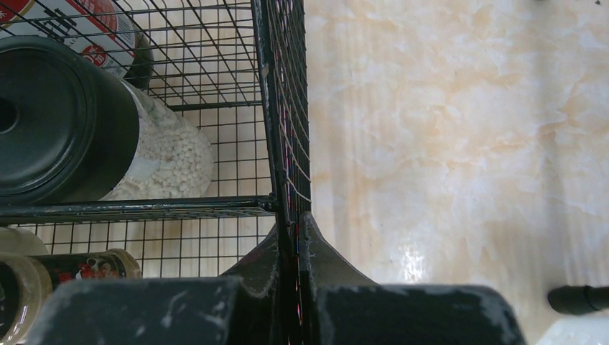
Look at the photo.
Question: Is point (574,44) or point (345,292) the nearer one?
Answer: Point (345,292).

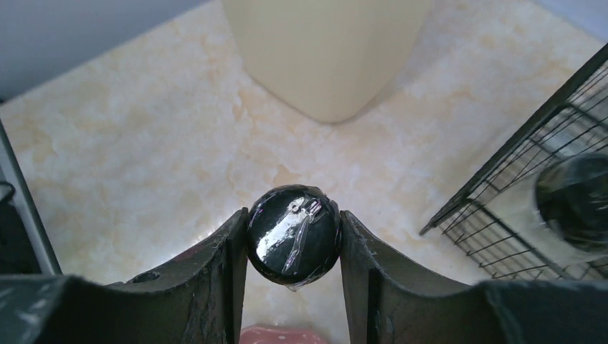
Question: Is point (291,259) or point (262,55) the nearer one?
Answer: Point (291,259).

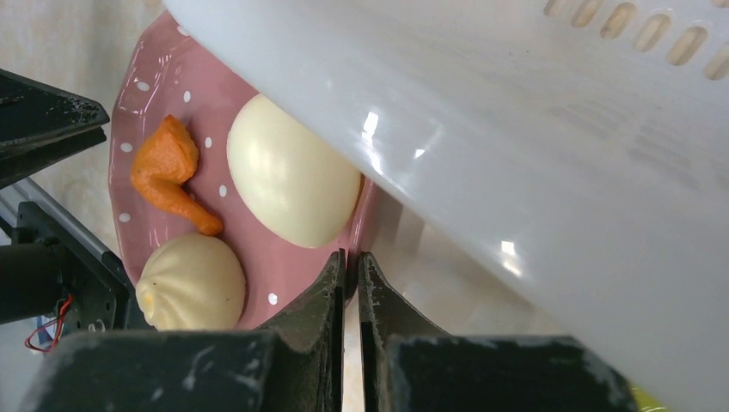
Question: Is point (454,76) or point (3,297) the nearer one?
Answer: Point (454,76).

